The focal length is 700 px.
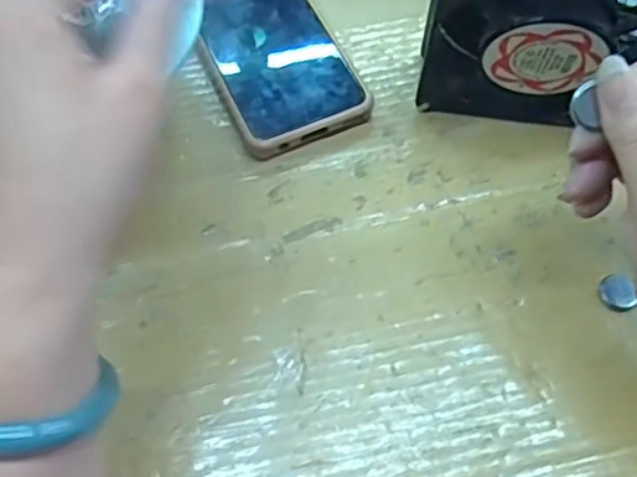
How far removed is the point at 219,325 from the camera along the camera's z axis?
36.0 centimetres

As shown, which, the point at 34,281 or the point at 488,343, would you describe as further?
the point at 488,343

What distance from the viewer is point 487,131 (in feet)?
1.337

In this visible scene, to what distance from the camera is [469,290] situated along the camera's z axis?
36.6 centimetres

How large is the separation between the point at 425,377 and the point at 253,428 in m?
0.086

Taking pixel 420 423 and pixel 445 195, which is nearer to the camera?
pixel 420 423

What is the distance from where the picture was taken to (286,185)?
1.297 ft

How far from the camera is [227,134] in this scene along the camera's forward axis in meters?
0.406

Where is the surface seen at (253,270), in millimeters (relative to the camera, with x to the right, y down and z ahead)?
(-35, 17, 374)

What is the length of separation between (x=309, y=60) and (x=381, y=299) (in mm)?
153

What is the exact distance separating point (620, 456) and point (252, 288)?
0.192m

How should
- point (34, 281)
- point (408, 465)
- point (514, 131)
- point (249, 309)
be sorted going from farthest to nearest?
point (514, 131) → point (249, 309) → point (408, 465) → point (34, 281)

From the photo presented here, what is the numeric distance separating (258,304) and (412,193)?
0.346ft

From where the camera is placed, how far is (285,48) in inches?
16.61

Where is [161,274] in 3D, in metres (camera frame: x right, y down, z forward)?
(-0.083, 0.019, 0.371)

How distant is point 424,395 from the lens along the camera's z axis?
341 millimetres

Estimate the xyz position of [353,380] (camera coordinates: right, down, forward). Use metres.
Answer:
(0.017, 0.069, 0.345)

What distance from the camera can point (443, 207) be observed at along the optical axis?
0.389 meters

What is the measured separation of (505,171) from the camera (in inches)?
15.68

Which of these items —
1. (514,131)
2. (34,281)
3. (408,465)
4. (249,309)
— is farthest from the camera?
(514,131)

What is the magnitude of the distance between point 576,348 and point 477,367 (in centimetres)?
5.2

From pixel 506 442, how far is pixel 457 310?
6.7cm

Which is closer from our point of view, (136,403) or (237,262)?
(136,403)
